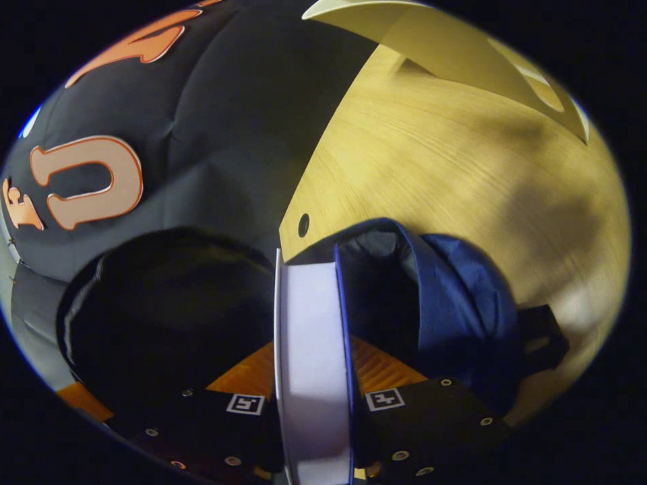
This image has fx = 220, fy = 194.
(1) Give me the range from the camera to the surface at 323,213. I need it in cm. Answer in JSON.
Solution: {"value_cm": 41.1}
(2) Which is nearer in depth, the surface at 166,110 or the surface at 485,309? Answer in JSON.
Solution: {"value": "surface at 485,309"}
(3) How much distance separates the camera from the surface at 410,213 in cm? Answer in JSON.
Solution: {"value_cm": 23.2}
(4) Checking: how far is the surface at 323,273 from my camera right now in cm? Answer in JSON.
Solution: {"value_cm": 13.1}
(5) I'd like the distance from the camera to the surface at 437,315. I need it in cm. Answer in JSON.
Solution: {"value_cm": 12.3}
(6) Is the surface at 160,163 in excess of 20 centimeters from the lens? Answer in JSON.
Solution: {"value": true}
